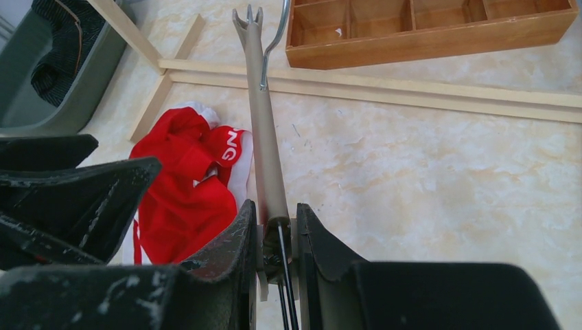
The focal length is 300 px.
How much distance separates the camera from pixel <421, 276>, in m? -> 0.034 m or so.
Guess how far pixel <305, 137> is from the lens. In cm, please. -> Pixel <305, 137> sits about 41.0 cm away.
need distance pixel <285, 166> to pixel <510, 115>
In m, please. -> Looks like 0.278 m.
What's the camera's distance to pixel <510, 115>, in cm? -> Roughly 34.7 cm from the viewpoint.
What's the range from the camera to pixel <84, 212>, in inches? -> Somewhere near 6.9 in.
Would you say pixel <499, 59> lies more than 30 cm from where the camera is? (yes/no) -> yes
